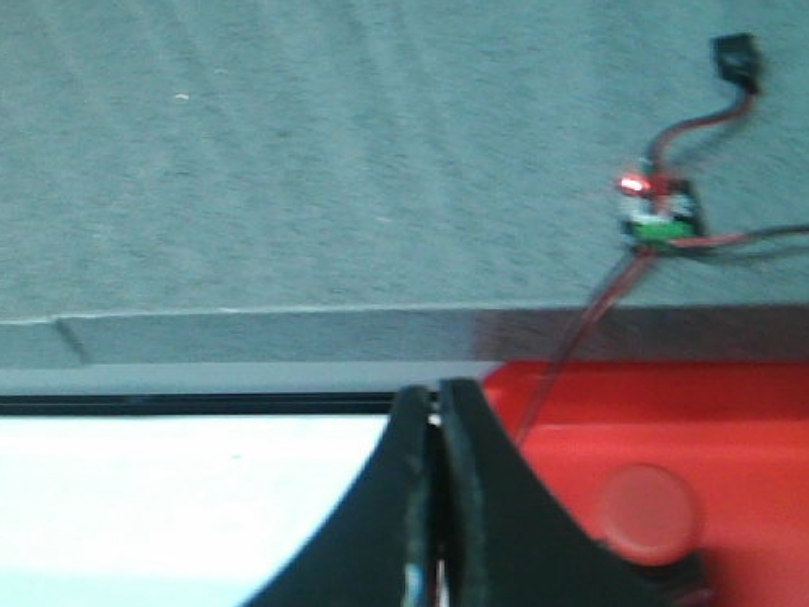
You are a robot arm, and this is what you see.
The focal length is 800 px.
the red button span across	3.5 cm
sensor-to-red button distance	29.5 cm
